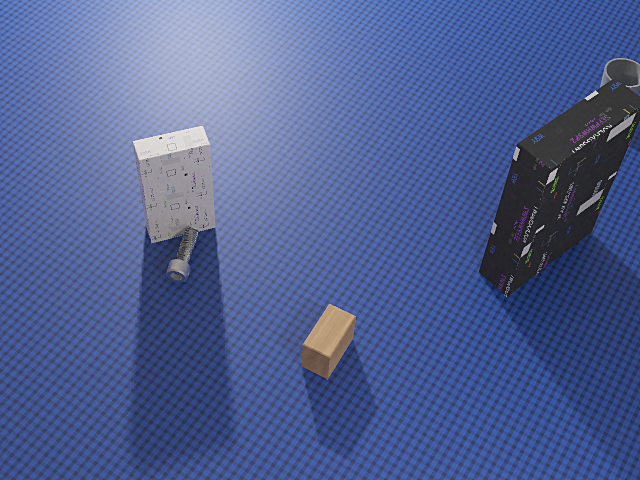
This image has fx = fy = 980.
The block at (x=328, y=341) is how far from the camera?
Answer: Around 1.27m.
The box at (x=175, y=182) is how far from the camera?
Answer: Around 1.34m.
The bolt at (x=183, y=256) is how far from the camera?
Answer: Around 1.39m.
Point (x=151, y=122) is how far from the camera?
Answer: Around 1.57m.
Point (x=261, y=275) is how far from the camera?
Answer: Around 1.40m.
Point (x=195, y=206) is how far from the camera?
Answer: Around 1.39m.
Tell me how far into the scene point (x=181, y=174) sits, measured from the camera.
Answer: Around 1.33m.
